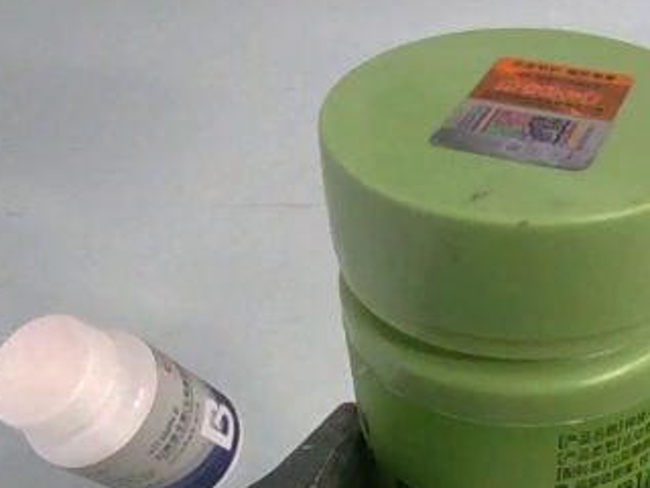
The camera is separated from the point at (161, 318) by forty-one centimetres.
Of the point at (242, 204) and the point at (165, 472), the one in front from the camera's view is the point at (165, 472).
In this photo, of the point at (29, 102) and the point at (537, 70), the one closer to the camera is the point at (537, 70).
